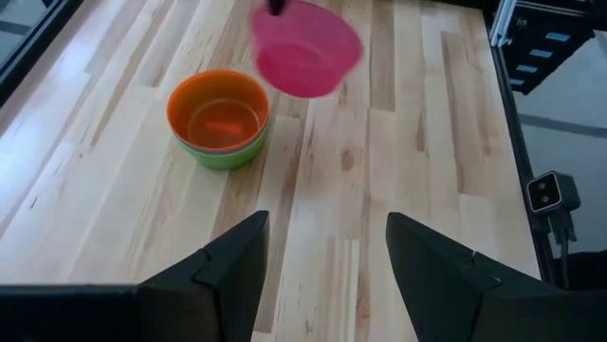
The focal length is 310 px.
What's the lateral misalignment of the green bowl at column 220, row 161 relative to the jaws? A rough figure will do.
The side-to-side move that centers the gripper on the green bowl at column 220, row 161 is 0.11 m left.
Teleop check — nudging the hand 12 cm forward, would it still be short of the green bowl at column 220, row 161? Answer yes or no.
yes
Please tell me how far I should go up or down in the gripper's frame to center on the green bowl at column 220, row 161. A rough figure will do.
The up/down offset of the green bowl at column 220, row 161 from the tool axis, in the gripper's own frame, is 0.06 m down.
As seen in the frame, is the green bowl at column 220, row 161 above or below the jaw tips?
The green bowl at column 220, row 161 appears above the jaw tips in the frame.
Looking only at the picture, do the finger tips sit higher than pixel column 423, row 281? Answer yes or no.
Yes.
